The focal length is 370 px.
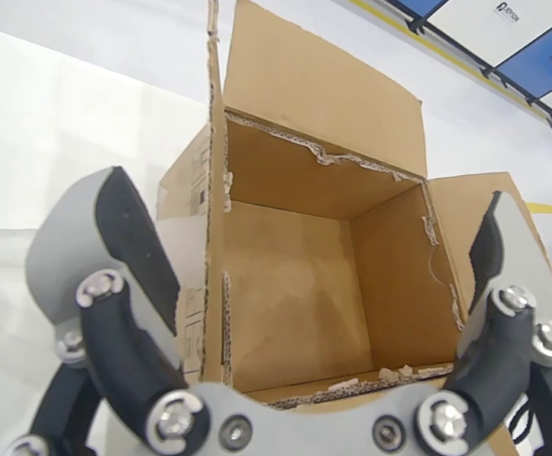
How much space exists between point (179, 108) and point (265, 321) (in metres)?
0.298

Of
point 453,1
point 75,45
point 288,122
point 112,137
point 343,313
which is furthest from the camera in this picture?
point 453,1

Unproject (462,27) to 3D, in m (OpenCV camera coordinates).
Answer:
(1.657, -1.786, 2.896)

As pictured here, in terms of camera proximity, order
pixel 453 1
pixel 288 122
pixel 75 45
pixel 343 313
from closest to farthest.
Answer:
pixel 288 122
pixel 343 313
pixel 75 45
pixel 453 1

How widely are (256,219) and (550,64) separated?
4.604 metres

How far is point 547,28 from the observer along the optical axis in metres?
2.967

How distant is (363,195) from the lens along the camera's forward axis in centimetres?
49.3

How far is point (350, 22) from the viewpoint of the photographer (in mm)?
2230

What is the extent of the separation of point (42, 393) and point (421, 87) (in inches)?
109.14

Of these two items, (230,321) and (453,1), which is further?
(453,1)

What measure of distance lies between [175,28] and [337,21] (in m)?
1.224

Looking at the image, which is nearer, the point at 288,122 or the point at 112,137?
the point at 288,122

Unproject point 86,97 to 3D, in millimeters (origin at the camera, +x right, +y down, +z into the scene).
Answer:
(-219, -150, 419)

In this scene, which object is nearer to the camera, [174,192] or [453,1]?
[174,192]

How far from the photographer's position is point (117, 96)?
44.2cm

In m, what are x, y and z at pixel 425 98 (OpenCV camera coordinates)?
(1.087, -0.939, 2.475)

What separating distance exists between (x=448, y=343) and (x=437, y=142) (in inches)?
86.06

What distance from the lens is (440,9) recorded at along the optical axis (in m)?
2.676

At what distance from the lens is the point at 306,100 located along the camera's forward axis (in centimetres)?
36.8

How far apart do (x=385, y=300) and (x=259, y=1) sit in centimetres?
179.3

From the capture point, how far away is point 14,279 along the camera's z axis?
333 mm

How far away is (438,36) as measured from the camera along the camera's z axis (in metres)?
3.046

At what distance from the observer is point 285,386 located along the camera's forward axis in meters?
0.427
